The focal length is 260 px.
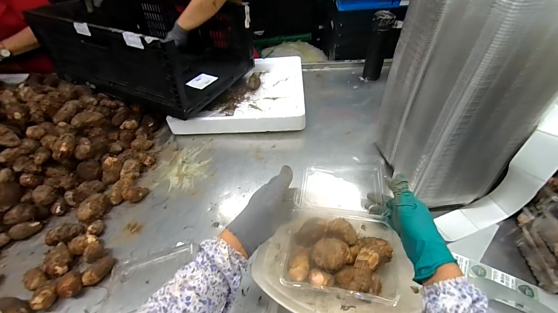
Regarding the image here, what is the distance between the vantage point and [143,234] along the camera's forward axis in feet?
2.102

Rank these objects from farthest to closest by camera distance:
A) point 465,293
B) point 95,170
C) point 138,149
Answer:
point 138,149
point 95,170
point 465,293

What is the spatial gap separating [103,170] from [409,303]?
2.628 ft

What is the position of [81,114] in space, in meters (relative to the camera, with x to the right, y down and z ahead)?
(-0.582, -0.125, 0.765)

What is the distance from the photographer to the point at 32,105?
28.96 inches

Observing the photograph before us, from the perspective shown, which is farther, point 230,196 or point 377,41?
point 377,41

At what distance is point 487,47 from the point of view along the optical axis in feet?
1.195

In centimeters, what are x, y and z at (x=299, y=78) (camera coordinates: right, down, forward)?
(7.7, -28.7, 95.2)

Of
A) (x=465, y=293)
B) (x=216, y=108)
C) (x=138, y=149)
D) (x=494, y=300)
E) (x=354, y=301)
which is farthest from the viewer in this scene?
(x=216, y=108)

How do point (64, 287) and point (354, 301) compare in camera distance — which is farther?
point (64, 287)

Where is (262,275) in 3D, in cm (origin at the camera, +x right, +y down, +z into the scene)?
(-2.8, 20.2, 44.1)

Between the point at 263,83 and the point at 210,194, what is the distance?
52.3 centimetres

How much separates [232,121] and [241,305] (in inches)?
19.87

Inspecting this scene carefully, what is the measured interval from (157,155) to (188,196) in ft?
0.737

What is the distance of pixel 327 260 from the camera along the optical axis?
39.8cm

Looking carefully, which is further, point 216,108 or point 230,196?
point 216,108

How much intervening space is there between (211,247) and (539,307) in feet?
2.016

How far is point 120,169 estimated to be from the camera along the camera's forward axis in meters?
0.753

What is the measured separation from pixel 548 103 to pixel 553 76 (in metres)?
0.059

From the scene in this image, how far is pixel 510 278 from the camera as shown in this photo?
530 mm

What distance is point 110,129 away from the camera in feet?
2.718

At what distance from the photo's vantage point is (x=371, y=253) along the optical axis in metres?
0.392

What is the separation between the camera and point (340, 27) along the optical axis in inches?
42.51
